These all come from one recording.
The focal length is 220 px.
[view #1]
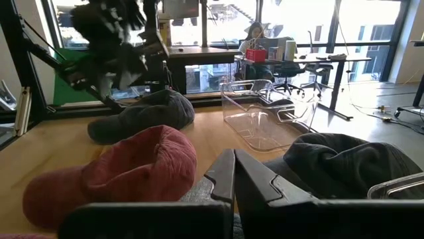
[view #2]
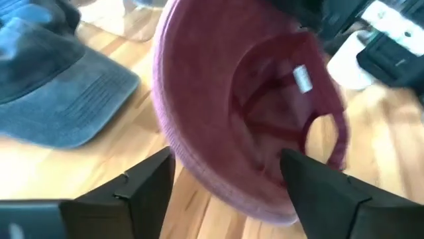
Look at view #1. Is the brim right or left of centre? left
